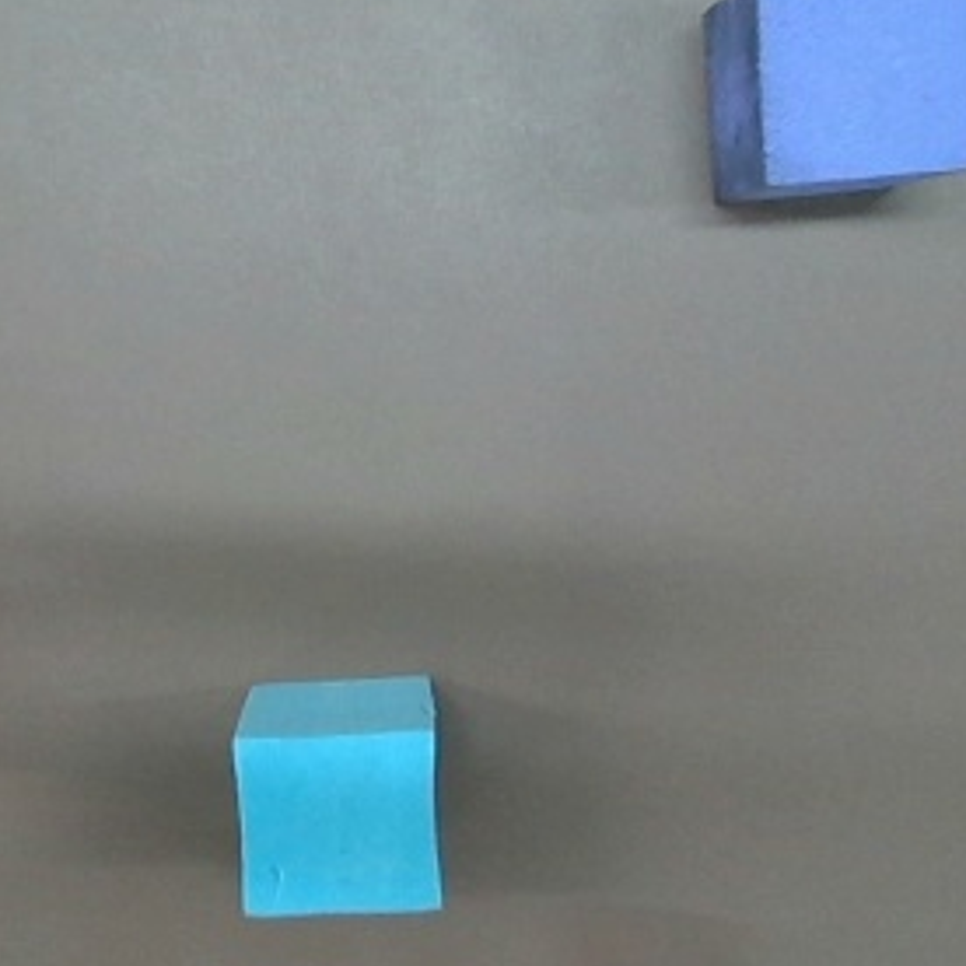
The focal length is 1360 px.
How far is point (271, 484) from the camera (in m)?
0.46
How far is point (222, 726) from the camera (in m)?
0.47
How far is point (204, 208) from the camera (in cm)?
44.1
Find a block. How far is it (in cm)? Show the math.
Pixel: (334, 754)
Edges: (333, 679), (341, 910)
Apparent span = √((341 − 333)² + (910 − 679)²) = 231 px
Physical span ≈ 7.6 cm
Distance = focal length × physical span / apparent span = 1360 × 7.6 / 231 = 44.7 cm
